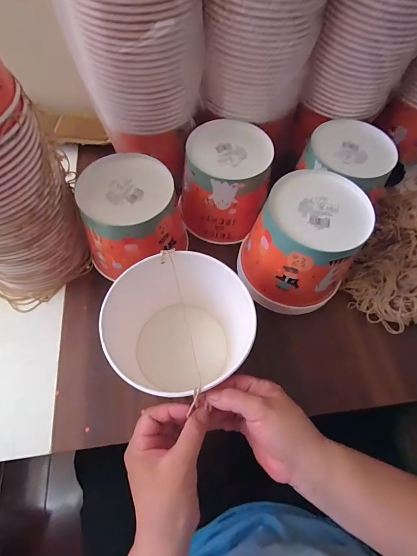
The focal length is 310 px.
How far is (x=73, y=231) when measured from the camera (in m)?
0.459

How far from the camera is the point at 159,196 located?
0.415 meters

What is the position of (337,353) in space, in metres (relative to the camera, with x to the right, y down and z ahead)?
(0.194, 0.113, 0.459)

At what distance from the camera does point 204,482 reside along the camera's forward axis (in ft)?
1.772

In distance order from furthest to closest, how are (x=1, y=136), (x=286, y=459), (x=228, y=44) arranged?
(x=228, y=44)
(x=1, y=136)
(x=286, y=459)

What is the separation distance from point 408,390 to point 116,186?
0.508 m

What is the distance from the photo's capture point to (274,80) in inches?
16.44

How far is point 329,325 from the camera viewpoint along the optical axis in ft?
1.567

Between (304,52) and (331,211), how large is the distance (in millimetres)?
229

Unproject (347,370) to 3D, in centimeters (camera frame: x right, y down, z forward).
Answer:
(20.4, 13.6, 44.8)

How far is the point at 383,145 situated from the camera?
468 millimetres

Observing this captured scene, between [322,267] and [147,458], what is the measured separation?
0.281 m

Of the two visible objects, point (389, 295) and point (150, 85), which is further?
point (389, 295)

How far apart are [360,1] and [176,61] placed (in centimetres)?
23.5

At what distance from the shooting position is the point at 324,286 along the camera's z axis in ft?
1.373

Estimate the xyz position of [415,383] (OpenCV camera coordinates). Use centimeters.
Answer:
(30.3, 15.4, 44.7)

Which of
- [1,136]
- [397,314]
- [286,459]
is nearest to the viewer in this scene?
[286,459]

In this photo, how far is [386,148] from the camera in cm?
46.5

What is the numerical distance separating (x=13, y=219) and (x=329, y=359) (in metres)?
0.462

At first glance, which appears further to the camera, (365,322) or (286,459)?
(365,322)

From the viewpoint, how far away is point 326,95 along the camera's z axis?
48.2 cm

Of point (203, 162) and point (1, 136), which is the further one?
point (203, 162)

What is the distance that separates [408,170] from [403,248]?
0.733 feet
